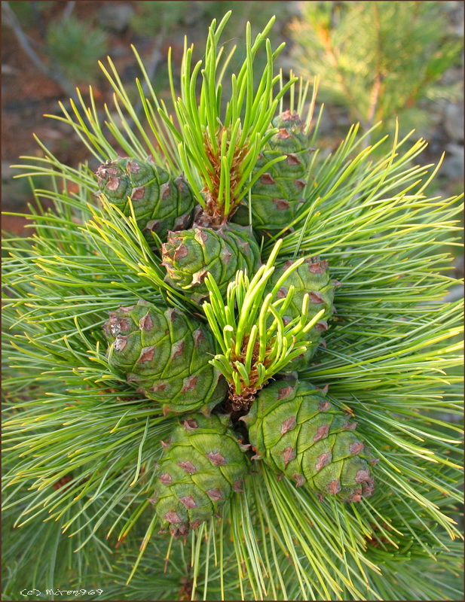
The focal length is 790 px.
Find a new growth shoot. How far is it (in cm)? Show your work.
Location: (224, 129)
Endpoints: (212, 222), (229, 11)
Apparent size = √((229 - 212)² + (222 - 11)²) = 212 px
Real size ≈ 8.8 cm
Depth = focal length · real size / apparent size = 790 · 8.8 / 212 = 32.8 cm
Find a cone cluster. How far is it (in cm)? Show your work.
Location: (190, 342)
Endpoints: (181, 177), (241, 490)
Apparent size = √((241 - 181)² + (490 - 177)²) = 319 px
Real size ≈ 13.5 cm
Depth = focal length · real size / apparent size = 790 · 13.5 / 319 = 33.4 cm
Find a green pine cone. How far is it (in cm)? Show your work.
Location: (309, 441)
Endpoints: (258, 396), (371, 494)
Apparent size = √((371 - 258)² + (494 - 396)²) = 150 px
Real size ≈ 6.2 cm
Depth = focal length · real size / apparent size = 790 · 6.2 / 150 = 32.7 cm
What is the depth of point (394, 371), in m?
0.336
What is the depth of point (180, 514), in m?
0.332
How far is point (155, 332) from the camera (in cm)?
32.2
